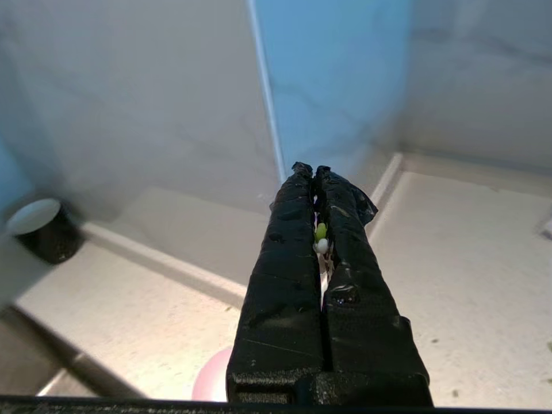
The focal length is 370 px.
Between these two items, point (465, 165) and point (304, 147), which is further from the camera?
point (465, 165)

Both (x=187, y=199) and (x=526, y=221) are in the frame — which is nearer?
(x=187, y=199)

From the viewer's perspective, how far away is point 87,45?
370 mm

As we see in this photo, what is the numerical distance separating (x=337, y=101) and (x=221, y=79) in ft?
0.526

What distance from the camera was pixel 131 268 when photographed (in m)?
0.636

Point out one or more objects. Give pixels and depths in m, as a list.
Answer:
- pink bowl (210, 382): 0.467 m
- small black cup (45, 230): 0.625 m

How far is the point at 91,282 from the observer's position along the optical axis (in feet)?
2.059

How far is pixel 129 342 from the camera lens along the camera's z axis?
0.531 meters

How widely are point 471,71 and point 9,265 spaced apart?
87.3cm

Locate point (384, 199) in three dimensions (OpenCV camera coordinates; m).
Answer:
(0.190, -0.012, 0.657)

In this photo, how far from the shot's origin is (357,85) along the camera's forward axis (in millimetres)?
469

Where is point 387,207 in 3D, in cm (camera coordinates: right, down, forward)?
(19.7, 0.2, 66.2)

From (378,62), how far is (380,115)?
0.281ft

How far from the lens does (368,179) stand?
59.7cm

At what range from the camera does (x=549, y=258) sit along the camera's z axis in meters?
0.534

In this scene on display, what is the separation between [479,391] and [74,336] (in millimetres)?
552

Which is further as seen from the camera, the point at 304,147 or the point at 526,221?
the point at 526,221

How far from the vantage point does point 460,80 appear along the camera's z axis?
0.607 metres
